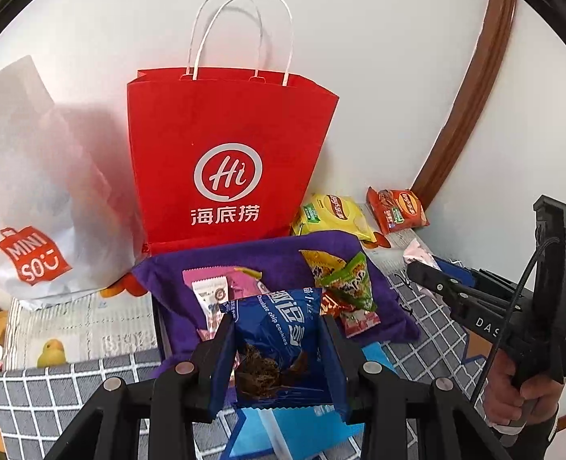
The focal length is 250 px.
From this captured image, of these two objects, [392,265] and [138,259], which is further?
[392,265]

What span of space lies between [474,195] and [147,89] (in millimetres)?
720

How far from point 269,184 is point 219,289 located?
15.2 centimetres

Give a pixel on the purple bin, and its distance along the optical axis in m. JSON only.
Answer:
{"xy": [168, 293], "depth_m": 0.290}

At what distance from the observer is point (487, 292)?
0.572 ft

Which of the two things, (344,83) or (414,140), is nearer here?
(344,83)

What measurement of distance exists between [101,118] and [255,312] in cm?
33.2

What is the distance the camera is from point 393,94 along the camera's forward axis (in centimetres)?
41.6

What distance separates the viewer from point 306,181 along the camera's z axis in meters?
0.342

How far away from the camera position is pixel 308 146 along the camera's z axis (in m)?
0.298

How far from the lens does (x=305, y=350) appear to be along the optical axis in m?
0.101

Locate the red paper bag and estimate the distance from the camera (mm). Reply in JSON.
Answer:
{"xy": [225, 155], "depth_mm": 271}

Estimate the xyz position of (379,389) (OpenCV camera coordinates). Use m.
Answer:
(0.029, 0.046, 0.058)

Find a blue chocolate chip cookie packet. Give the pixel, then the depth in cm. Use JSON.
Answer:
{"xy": [271, 333], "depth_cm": 10.2}

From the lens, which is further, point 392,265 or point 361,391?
point 392,265

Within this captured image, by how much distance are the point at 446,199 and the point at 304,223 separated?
474 millimetres

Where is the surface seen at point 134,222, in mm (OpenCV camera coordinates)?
(-222, -17, 325)

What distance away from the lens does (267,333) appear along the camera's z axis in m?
0.102

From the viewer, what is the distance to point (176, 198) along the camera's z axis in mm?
285

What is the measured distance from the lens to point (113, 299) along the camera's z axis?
0.281 metres
